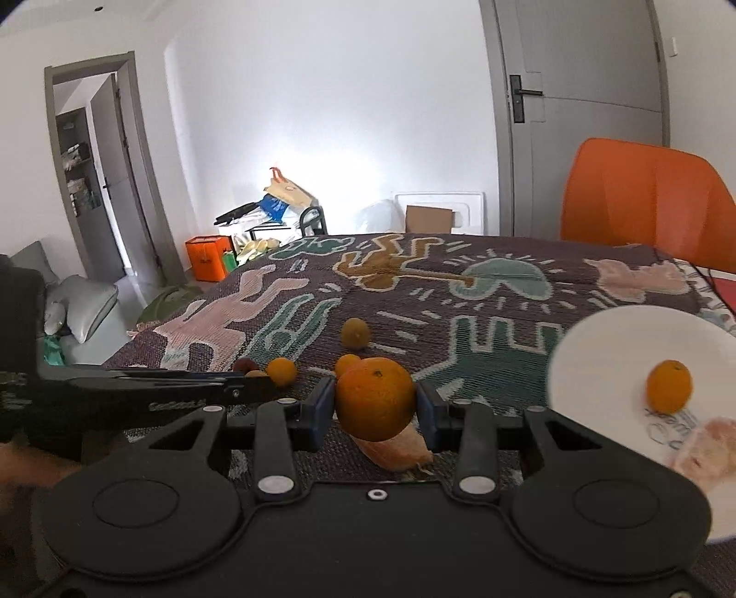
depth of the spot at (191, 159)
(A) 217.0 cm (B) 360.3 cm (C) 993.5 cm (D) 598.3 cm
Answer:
(A)
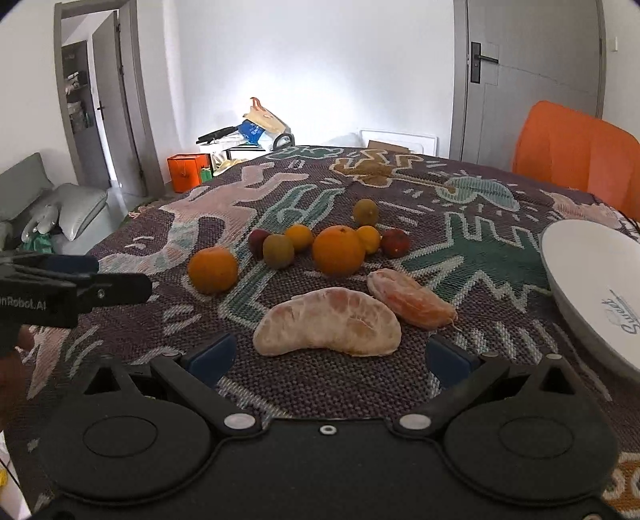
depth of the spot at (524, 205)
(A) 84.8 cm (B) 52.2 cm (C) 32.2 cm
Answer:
(C)
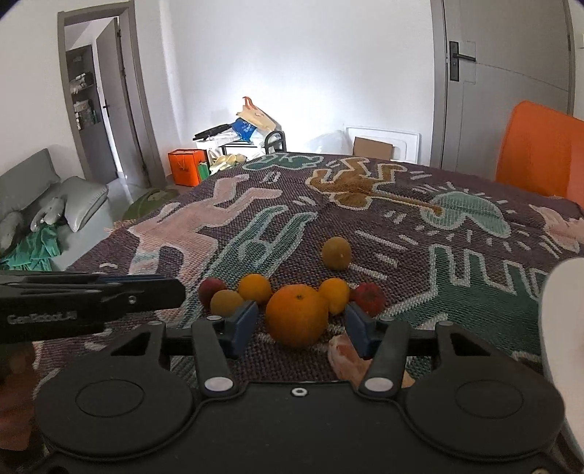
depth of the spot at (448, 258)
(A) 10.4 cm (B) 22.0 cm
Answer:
(B)
